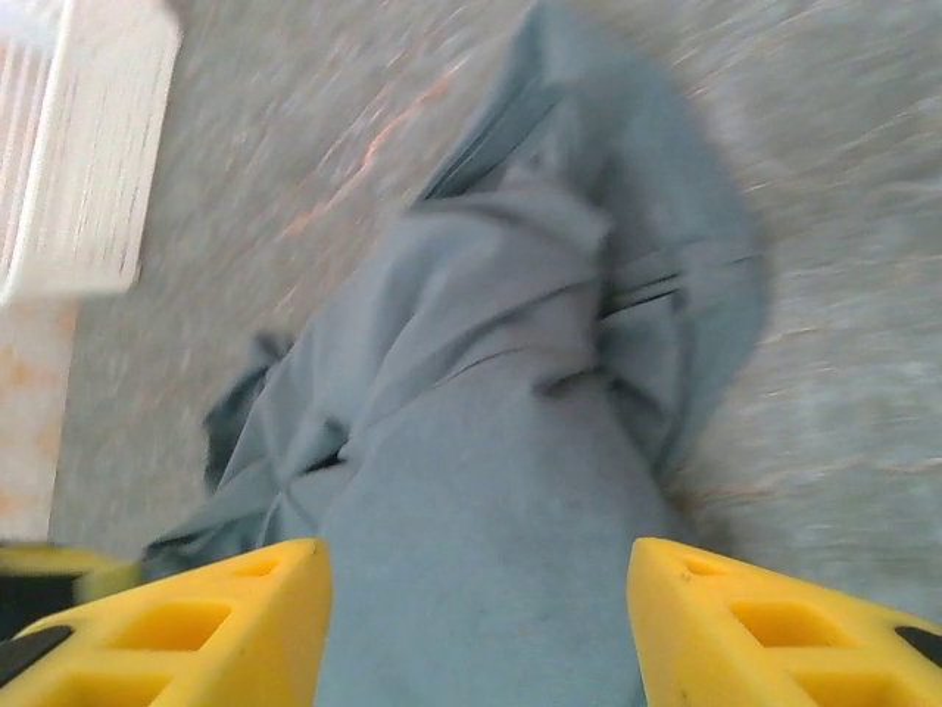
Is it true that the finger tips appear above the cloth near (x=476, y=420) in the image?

No.

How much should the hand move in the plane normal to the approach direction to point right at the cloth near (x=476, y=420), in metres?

Left: 0.001 metres, down: 0.037 metres.

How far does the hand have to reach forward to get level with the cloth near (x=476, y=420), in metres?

0.100 metres.

